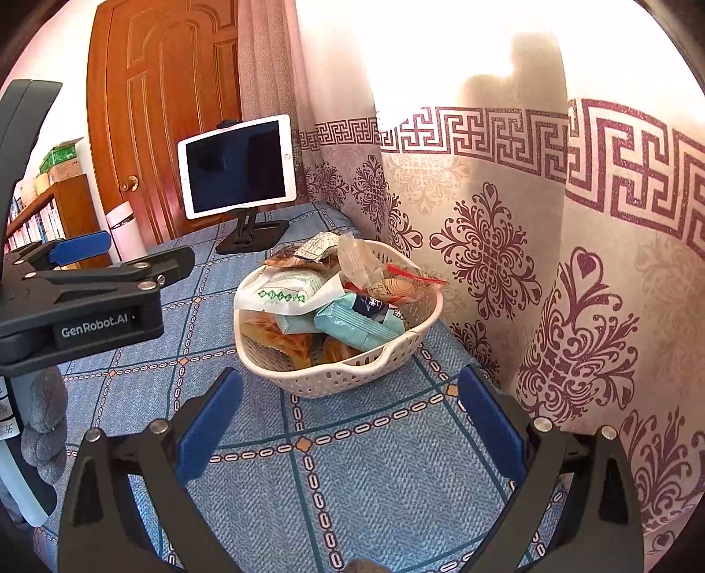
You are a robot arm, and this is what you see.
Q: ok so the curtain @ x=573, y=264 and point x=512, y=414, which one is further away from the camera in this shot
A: curtain @ x=573, y=264
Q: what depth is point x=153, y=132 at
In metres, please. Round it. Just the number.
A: 0.75
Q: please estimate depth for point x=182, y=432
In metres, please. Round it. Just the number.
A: 0.06
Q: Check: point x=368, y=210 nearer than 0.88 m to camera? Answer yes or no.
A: yes
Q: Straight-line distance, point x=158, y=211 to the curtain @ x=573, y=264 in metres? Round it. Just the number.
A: 1.30
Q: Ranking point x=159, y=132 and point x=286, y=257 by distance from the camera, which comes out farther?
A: point x=159, y=132
